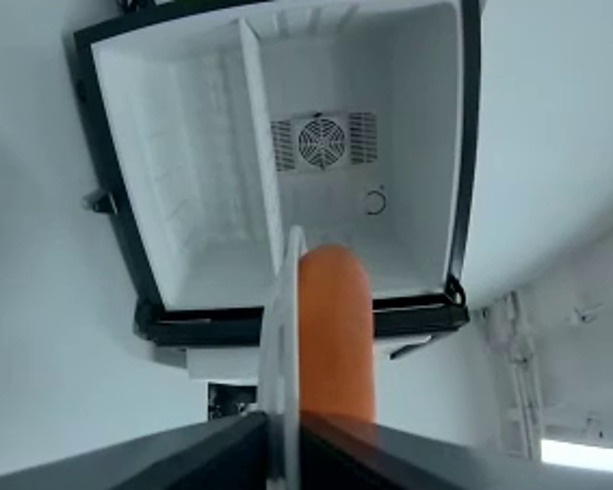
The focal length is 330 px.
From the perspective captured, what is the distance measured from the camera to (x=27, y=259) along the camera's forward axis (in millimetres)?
266

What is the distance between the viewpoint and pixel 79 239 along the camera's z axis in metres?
0.349

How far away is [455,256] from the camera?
43.5cm

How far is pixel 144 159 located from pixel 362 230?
1.317ft

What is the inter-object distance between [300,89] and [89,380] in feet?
1.766

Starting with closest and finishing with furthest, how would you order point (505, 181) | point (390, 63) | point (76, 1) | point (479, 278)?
point (76, 1) < point (390, 63) < point (505, 181) < point (479, 278)

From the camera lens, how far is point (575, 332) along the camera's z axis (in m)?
2.058

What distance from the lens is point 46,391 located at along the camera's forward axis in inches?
10.61

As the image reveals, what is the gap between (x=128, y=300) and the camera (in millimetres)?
449

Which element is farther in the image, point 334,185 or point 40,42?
point 334,185

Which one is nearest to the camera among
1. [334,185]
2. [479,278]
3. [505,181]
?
[334,185]

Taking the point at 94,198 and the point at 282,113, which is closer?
the point at 94,198

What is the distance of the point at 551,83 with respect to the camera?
820 mm

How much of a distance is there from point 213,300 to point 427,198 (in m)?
0.338

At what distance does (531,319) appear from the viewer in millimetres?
2576

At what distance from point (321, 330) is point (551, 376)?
3140mm

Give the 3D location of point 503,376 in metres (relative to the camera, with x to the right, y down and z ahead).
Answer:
(2.038, 1.325, 2.990)

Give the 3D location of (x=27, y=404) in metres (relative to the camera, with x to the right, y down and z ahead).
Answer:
(-0.276, 0.160, 0.240)

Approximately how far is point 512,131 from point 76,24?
1216 mm

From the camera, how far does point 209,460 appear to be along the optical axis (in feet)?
0.237

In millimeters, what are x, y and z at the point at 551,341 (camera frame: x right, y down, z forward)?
(2021, 774, 2325)

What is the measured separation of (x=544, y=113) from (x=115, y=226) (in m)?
1.245

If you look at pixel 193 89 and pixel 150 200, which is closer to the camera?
pixel 150 200
